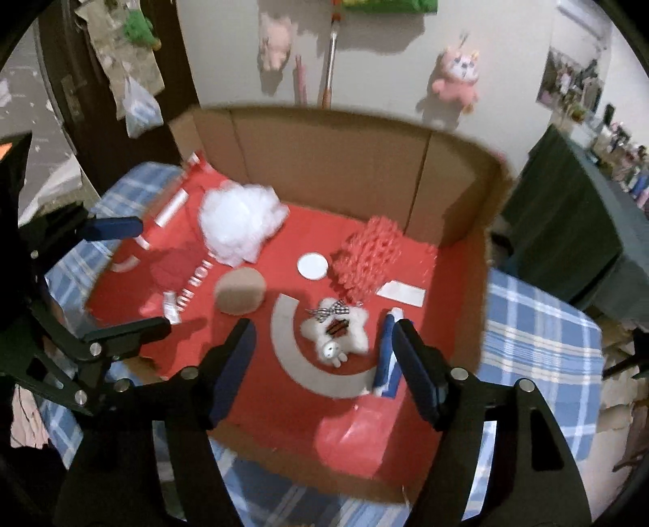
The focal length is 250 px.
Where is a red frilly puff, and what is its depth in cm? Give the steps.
Location: (369, 255)
Edge pixels: (338, 286), (399, 228)
Span in the image = √((399 - 338)² + (286 - 228)²) = 84 px
Actual span ≈ 7.6 cm
Distance = focal length · actual span / span in the image = 250 · 7.6 / 84 = 22.6 cm
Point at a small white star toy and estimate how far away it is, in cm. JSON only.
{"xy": [336, 332], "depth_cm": 21.3}
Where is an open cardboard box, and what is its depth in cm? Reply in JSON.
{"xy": [333, 161], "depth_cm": 24.4}
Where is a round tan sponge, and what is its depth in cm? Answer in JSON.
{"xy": [239, 292], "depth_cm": 23.9}
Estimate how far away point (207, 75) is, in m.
1.044
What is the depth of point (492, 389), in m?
0.065
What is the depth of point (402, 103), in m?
0.855
